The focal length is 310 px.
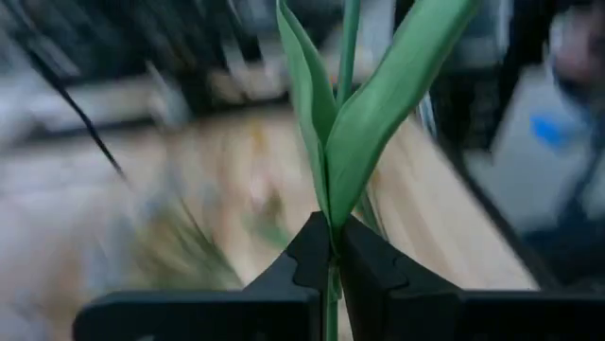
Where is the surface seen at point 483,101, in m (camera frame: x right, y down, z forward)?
(0.369, -0.147, 0.628)

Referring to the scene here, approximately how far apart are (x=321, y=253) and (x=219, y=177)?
1.365 feet

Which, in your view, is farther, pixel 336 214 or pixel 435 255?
pixel 435 255

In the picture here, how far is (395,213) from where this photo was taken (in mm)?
383

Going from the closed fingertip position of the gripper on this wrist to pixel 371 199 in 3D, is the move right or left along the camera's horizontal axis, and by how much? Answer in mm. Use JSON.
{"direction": "right", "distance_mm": 78}

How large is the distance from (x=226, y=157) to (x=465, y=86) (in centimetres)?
48.7

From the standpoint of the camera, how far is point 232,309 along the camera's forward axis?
3.5 centimetres

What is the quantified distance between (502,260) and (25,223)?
634mm

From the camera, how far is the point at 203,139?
1.818 ft

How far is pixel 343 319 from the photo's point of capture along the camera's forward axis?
0.32m

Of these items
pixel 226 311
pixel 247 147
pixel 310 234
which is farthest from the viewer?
pixel 247 147

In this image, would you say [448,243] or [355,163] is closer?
[355,163]

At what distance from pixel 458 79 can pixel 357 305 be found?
2.104ft

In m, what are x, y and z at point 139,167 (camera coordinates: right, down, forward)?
(-0.276, -0.010, 0.508)

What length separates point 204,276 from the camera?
1.127ft

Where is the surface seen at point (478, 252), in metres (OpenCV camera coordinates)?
(0.192, 0.088, 0.336)

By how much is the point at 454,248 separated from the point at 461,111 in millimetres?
397

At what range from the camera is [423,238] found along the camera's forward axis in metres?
0.35

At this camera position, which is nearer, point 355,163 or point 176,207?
point 355,163

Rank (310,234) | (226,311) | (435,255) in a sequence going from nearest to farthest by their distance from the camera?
(226,311)
(310,234)
(435,255)

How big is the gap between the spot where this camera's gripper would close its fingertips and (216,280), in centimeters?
27.1

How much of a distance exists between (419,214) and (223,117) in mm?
413

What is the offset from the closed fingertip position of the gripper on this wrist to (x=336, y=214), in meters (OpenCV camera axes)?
(0.000, -0.006, -0.012)

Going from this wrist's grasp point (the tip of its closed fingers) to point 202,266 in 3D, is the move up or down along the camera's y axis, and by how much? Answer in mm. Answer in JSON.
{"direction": "down", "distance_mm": 89}

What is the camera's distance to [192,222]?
40.5 centimetres

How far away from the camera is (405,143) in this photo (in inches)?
19.23

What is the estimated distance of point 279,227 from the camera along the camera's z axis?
385 millimetres
